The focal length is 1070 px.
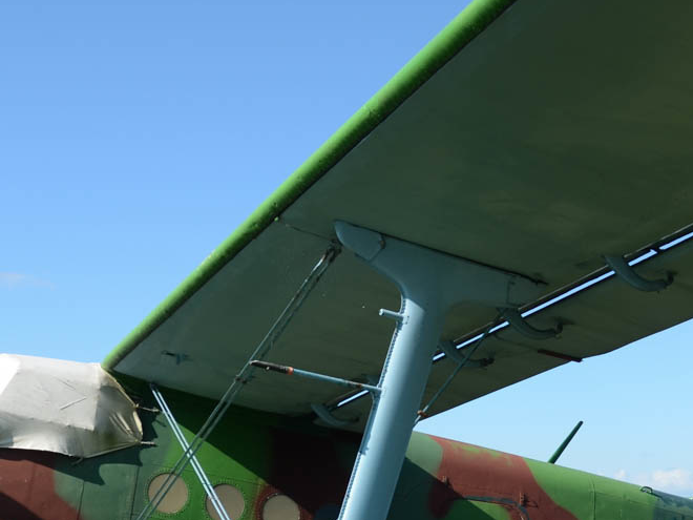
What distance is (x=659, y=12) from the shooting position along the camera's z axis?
3.74 meters

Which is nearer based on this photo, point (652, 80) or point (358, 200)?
point (652, 80)

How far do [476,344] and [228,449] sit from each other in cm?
210

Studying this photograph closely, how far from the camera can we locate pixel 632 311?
633 cm

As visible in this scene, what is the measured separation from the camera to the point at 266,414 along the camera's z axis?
8.22 m

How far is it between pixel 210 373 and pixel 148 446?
0.70 meters

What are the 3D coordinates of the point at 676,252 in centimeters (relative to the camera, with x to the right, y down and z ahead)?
(176, -4, 562)

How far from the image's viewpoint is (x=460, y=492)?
325 inches

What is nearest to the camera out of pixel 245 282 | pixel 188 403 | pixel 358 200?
pixel 358 200

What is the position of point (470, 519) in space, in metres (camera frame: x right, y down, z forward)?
(0.97, 2.03, 8.17)

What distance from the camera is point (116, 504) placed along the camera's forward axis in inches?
295

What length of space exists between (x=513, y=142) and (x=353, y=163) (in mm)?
804

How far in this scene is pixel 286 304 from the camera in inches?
272

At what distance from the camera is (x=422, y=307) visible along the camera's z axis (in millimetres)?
5691

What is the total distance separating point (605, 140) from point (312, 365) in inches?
141

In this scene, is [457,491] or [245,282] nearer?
[245,282]

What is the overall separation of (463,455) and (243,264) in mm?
2988

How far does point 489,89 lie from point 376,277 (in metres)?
2.16

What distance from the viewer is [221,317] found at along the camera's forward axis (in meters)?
7.11

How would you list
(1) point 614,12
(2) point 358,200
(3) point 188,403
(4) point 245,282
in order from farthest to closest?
1. (3) point 188,403
2. (4) point 245,282
3. (2) point 358,200
4. (1) point 614,12

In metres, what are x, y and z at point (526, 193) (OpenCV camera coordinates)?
(0.88, -0.32, 5.19)

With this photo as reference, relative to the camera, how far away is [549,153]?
483 cm

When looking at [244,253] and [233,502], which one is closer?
[244,253]
